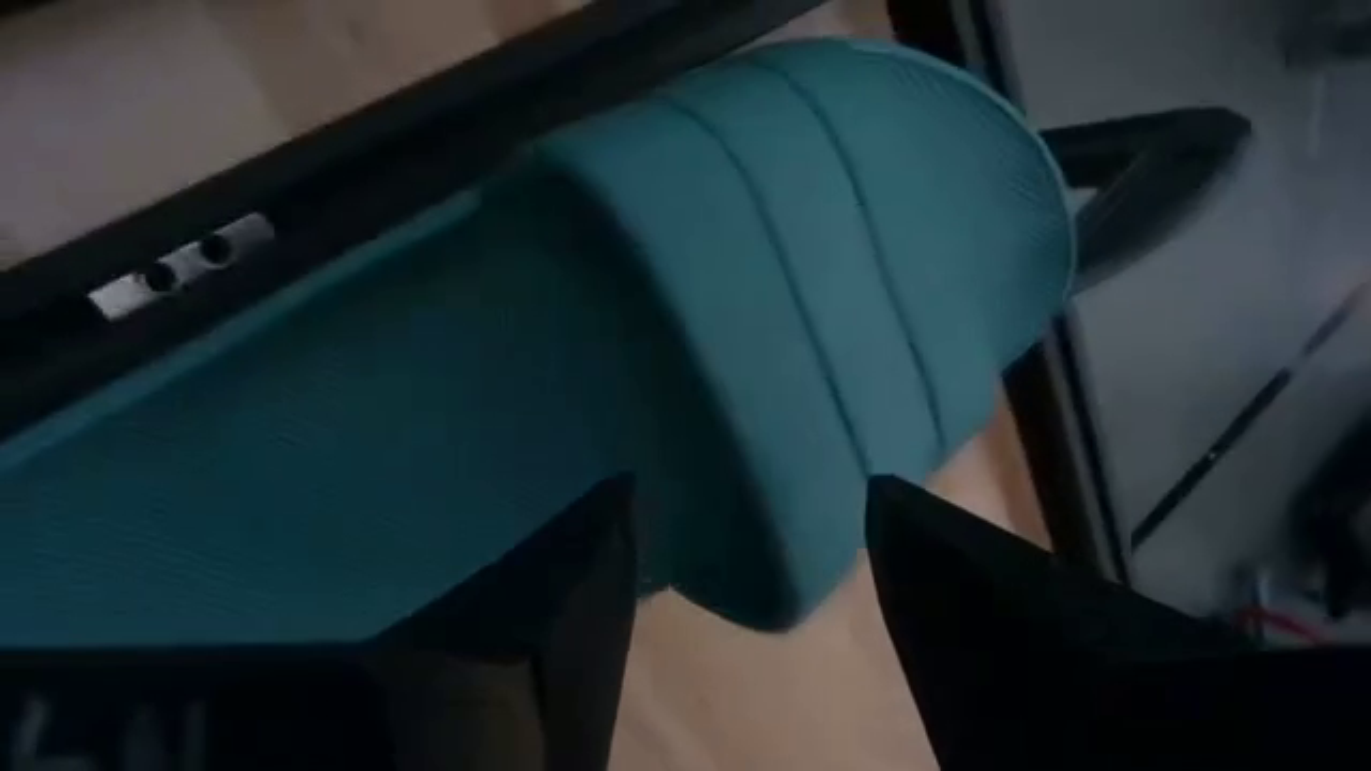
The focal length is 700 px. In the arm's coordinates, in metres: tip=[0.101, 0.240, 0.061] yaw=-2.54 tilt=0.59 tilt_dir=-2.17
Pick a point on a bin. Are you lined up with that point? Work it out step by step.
Bin: at (750, 547)
Going straight down, the gripper lands at: (714, 495)
Offset right in the image ~ 0.006 m
Offset up in the image ~ -0.010 m
Image right, in the arm's axes = (cos(yaw), sin(yaw)) = (cos(-2.54), sin(-2.54)) = (-0.824, -0.566)
Image up, in the arm's axes = (-sin(yaw), cos(yaw)) = (0.566, -0.824)
Move = offset right * image right + offset up * image up = 0.006 * (-0.824, -0.566) + (-0.010) * (0.566, -0.824) = (-0.011, 0.005) m
Goal = tip + move = (0.101, 0.240) + (-0.011, 0.005) = (0.090, 0.245) m
Length of the move = sqrt((-0.011)**2 + 0.005**2) = 0.012 m
Lined up (within 0.02 m)? 0.012 < 0.02, so yes
